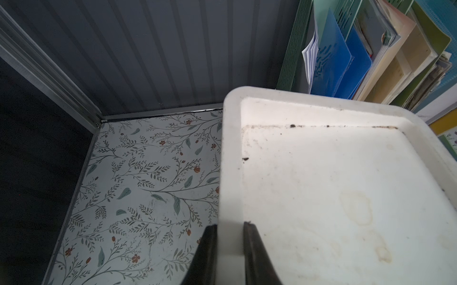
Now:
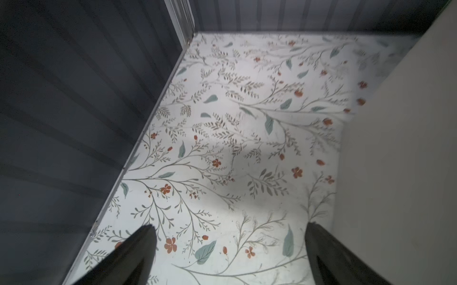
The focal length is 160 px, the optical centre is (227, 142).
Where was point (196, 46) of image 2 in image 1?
[104, 137]
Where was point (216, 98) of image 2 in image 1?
[129, 191]
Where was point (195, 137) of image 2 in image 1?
[113, 238]
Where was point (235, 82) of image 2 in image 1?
[146, 170]
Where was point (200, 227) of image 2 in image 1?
out of view
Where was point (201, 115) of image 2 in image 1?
[117, 213]
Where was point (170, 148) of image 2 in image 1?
[88, 259]
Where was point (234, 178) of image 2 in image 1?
[152, 267]
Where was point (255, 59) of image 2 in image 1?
[160, 143]
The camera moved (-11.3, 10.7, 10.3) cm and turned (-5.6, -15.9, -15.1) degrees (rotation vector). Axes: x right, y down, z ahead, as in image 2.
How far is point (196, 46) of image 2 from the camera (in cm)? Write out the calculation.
Same point in image 1: (104, 137)
Lens distortion: small, but non-square pixels can throw off triangulation
Depth by eye: about 43.5 cm
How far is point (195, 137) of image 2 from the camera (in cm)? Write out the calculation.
Same point in image 1: (113, 238)
Lens distortion: small, but non-square pixels can throw off triangulation
Depth by eye: about 30.7 cm
